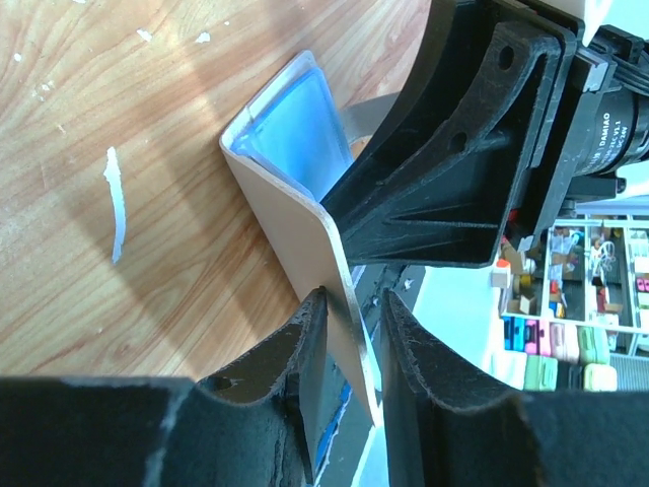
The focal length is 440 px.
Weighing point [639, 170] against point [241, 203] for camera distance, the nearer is point [241, 203].
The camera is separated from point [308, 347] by 97mm.
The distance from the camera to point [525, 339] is 3946mm.
